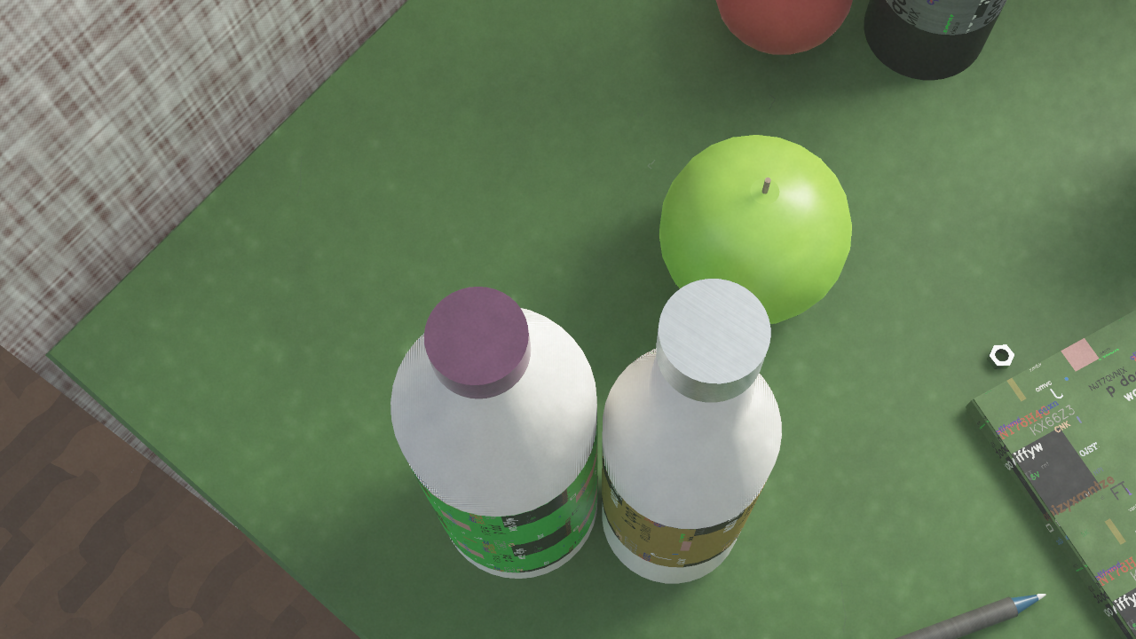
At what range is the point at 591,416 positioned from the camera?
1.392 ft

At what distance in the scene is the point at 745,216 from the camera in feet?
1.738

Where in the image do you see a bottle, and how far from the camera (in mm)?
(500, 432), 396 mm

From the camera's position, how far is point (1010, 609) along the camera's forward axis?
0.537m

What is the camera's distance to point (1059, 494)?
0.551 metres

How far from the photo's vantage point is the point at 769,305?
1.783 ft

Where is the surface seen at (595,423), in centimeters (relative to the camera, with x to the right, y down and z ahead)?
(0.9, 3.5, 43.1)

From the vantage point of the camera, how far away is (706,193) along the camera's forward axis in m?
0.538

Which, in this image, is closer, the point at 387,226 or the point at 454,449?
the point at 454,449

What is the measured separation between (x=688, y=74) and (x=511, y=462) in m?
0.298

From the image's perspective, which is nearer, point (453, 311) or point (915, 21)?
point (453, 311)

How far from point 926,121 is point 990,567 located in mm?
216

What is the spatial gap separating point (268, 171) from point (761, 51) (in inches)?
9.65

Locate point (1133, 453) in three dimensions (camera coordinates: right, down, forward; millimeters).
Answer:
(243, 58, 556)

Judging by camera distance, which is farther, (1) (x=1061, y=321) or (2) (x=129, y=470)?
(2) (x=129, y=470)

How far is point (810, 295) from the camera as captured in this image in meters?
0.547

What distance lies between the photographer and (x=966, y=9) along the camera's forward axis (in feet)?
1.900
